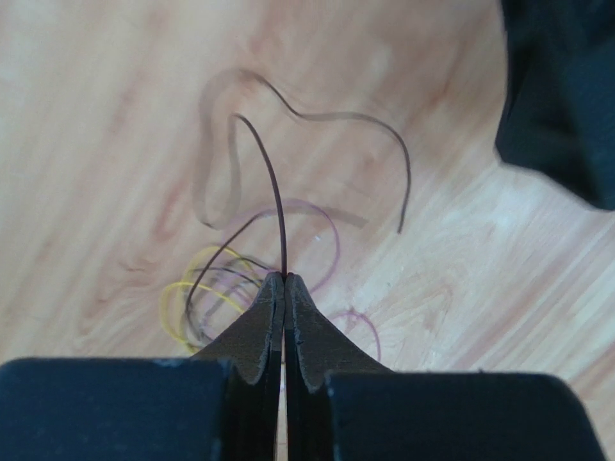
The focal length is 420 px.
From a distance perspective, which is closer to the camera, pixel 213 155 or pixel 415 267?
pixel 415 267

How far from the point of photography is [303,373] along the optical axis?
6.7 cm

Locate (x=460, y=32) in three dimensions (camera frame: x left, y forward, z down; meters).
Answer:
(-0.095, 0.265, -0.124)

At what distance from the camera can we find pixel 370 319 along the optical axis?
0.296 metres

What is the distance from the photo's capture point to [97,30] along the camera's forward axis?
315 millimetres

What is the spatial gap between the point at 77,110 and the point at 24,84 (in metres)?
0.057

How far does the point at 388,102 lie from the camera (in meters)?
0.278

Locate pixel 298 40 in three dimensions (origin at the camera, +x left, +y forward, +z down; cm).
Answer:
(0.6, 28.5, -13.1)

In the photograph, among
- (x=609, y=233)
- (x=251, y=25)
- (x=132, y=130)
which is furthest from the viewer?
(x=132, y=130)

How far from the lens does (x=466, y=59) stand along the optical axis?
0.873 feet

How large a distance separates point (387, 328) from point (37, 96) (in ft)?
1.100

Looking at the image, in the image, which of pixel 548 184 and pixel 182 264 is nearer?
pixel 548 184

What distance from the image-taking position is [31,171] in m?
0.341

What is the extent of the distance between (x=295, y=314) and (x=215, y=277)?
225mm

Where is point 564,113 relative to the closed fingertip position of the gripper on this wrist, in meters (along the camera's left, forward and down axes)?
(-0.098, 0.001, -0.062)

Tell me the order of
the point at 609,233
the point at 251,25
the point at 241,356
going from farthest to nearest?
the point at 251,25
the point at 609,233
the point at 241,356

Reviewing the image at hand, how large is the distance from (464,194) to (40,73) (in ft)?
1.126

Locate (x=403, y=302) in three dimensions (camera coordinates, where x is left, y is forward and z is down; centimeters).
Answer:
(-6.6, 29.0, 5.0)

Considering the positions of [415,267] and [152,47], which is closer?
[415,267]

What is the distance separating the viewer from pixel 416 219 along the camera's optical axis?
283 millimetres

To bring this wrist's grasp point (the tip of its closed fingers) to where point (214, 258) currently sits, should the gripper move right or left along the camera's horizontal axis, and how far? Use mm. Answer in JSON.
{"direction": "left", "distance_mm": 63}

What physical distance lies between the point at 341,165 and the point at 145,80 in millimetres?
164

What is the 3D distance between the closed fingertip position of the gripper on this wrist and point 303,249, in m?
0.152

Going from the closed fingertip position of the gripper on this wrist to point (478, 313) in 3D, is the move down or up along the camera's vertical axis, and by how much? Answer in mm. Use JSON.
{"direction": "down", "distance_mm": 35}

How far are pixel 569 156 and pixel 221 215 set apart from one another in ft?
0.730

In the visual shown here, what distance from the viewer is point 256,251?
1.010ft

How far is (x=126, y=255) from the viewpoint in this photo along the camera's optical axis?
1.086 feet
